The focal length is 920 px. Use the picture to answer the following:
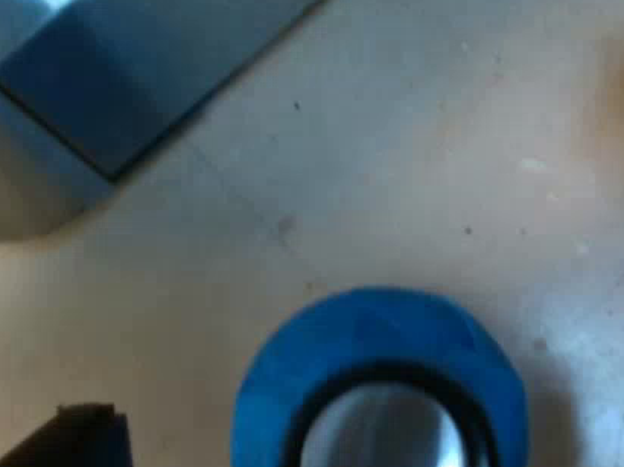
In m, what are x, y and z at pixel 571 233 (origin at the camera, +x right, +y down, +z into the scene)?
(0.048, 0.000, 0.169)

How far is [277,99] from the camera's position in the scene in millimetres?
176

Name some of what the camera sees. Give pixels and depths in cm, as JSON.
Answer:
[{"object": "upright blue tamper", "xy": [376, 441], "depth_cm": 12.3}]

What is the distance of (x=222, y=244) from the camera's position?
17.2 centimetres

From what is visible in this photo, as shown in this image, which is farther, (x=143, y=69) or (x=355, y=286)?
(x=355, y=286)

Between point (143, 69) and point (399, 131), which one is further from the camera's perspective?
point (399, 131)

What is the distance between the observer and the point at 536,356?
6.54 inches

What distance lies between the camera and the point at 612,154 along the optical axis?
0.561 ft

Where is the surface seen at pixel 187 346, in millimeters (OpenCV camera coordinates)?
(-22, 21, 170)

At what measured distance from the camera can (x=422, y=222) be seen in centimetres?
17.1

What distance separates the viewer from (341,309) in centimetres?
15.2

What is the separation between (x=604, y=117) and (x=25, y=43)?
0.340ft

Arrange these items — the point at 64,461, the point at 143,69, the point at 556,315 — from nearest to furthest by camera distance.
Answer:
the point at 64,461
the point at 143,69
the point at 556,315

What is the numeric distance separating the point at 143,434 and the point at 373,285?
0.049m

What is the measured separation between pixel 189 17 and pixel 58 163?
0.030 meters

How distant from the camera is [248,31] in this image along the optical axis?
154 millimetres

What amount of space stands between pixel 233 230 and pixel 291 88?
29 millimetres

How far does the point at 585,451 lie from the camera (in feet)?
0.535
